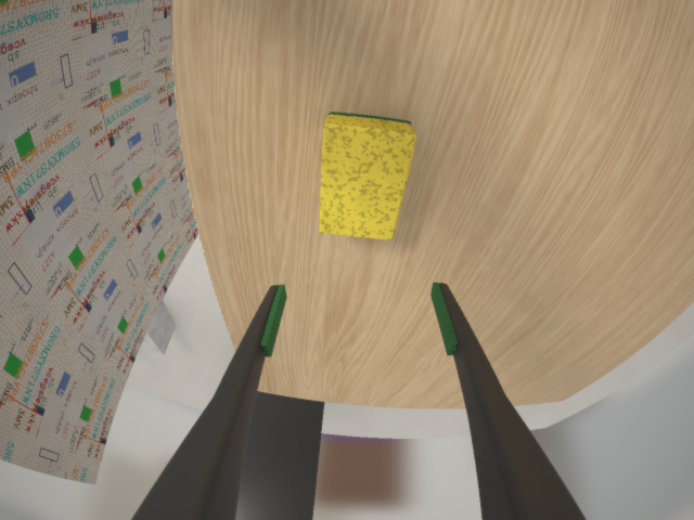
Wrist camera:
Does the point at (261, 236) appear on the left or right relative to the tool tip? Left.
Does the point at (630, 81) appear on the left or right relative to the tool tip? Right.
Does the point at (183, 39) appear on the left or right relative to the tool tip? Left.
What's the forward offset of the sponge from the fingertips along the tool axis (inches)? 4.2 inches.
